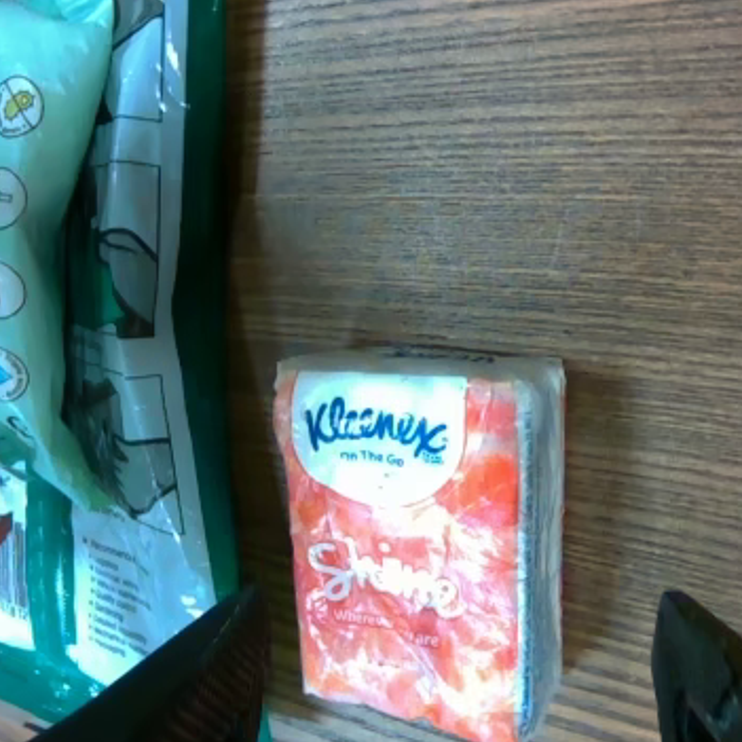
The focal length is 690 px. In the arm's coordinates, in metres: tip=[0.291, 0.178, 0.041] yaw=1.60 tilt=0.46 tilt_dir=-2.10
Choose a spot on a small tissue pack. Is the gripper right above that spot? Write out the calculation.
Small tissue pack: pixel (419, 538)
Where the gripper would land: (520, 547)
Error right in the picture ≈ -0.019 m
Error up in the picture ≈ -0.001 m
Picture right, in the arm's axes = (cos(yaw), sin(yaw)) = (cos(1.60), sin(1.60)) = (-0.029, 1.000)
Picture up, in the arm's axes = (-sin(yaw), cos(yaw)) = (-1.000, -0.029)
Move = error right × picture right + error up × picture up = -0.019 × (-0.029, 1.000) + (-0.001) × (-1.000, -0.029) = (0.002, -0.019) m
Goal = tip + move = (0.291, 0.178) + (0.002, -0.019) = (0.293, 0.159) m
Length of the move = √(0.002² + (-0.019)²) = 0.019 m
Lined up (within 0.02 m)? 0.019 < 0.02, so yes
